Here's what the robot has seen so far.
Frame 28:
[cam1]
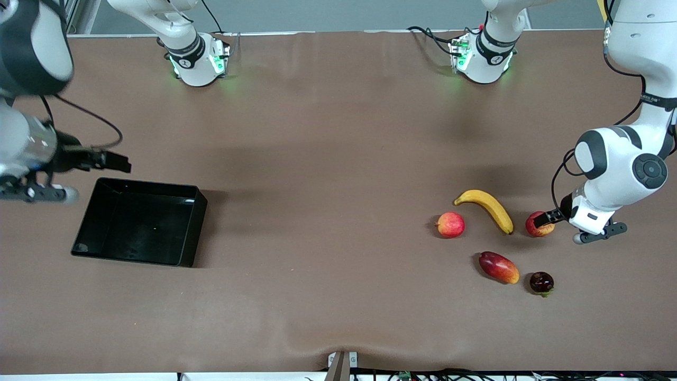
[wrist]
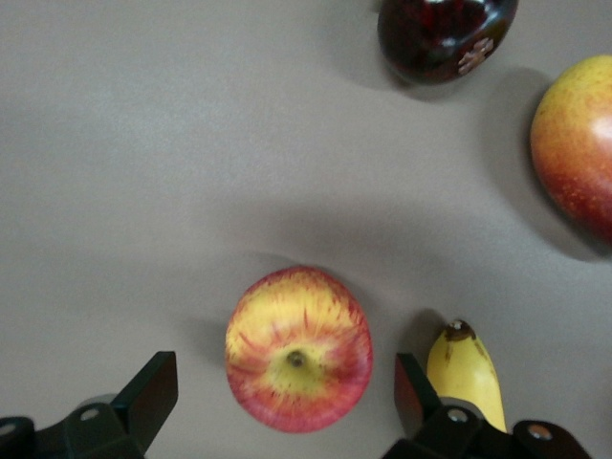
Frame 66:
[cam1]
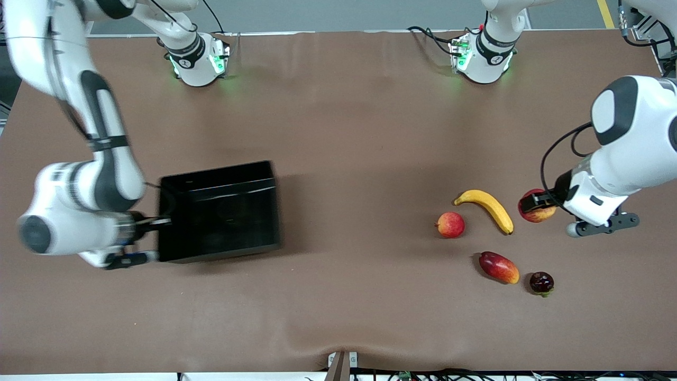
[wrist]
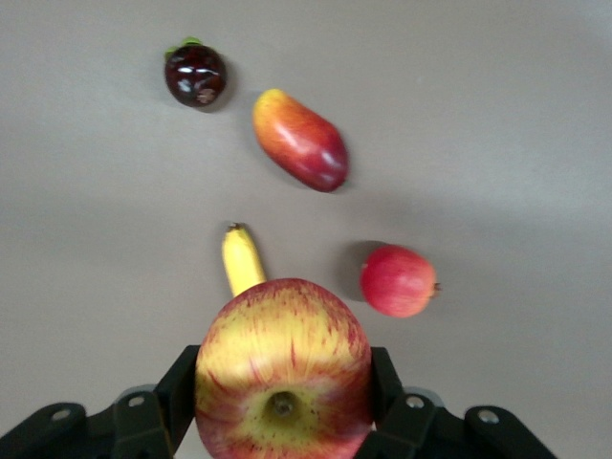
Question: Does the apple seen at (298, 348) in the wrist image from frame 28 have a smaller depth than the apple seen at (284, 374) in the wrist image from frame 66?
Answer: No.

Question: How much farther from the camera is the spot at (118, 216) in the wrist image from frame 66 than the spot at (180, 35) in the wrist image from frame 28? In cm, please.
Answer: 21.9 cm.

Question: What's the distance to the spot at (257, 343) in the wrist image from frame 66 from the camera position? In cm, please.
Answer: Approx. 12.7 cm.

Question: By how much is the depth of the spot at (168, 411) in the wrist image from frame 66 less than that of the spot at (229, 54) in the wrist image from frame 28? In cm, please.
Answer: 8.6 cm.

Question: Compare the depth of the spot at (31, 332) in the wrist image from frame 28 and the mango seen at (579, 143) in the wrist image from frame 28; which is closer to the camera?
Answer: The mango seen at (579, 143) in the wrist image from frame 28.

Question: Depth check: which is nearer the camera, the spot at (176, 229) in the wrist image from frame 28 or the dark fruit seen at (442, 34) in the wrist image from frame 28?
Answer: The dark fruit seen at (442, 34) in the wrist image from frame 28.

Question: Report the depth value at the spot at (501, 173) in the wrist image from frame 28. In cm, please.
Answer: Approx. 21.3 cm.

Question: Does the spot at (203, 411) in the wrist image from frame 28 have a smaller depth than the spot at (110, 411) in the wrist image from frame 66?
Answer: No.

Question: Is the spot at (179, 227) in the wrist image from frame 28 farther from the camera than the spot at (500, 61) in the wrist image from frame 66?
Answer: No.

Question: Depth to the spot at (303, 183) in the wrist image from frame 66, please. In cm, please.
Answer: Approx. 39.3 cm.

